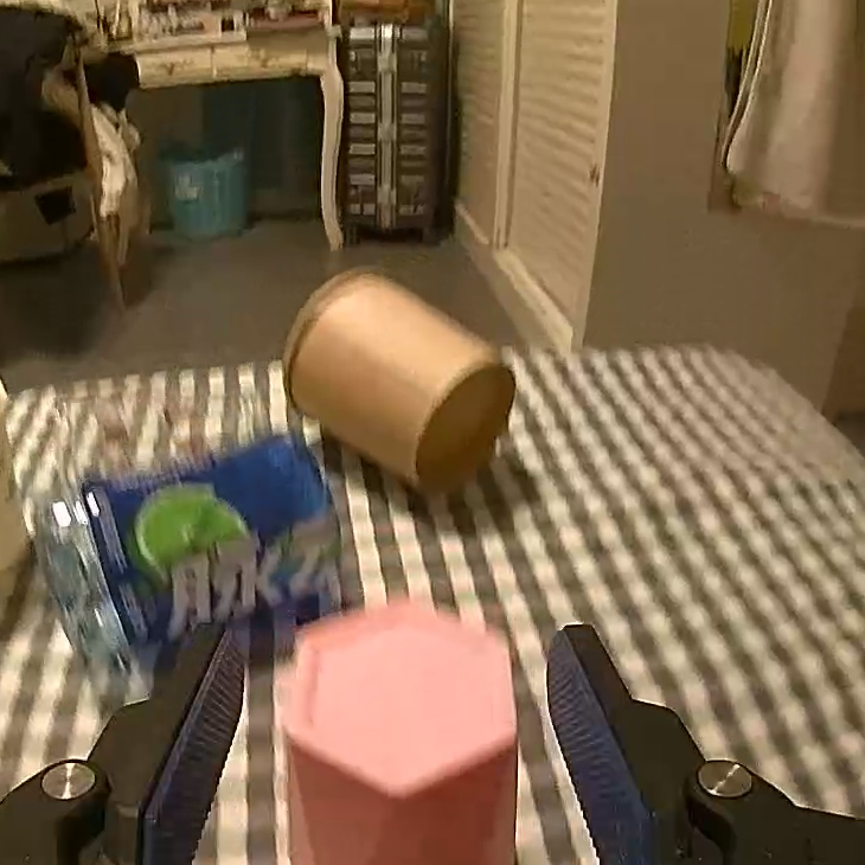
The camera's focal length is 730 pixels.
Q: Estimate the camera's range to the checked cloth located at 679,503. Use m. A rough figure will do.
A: About 0.34 meters from the camera.
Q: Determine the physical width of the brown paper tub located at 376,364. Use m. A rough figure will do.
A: It measures about 0.07 meters.
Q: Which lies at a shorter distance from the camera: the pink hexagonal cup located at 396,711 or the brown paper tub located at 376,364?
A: I'd say the pink hexagonal cup.
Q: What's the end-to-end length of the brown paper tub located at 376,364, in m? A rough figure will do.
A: I'd put the brown paper tub located at 376,364 at 0.11 meters.
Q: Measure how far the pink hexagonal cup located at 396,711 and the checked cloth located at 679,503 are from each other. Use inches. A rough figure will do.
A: Around 10 inches.
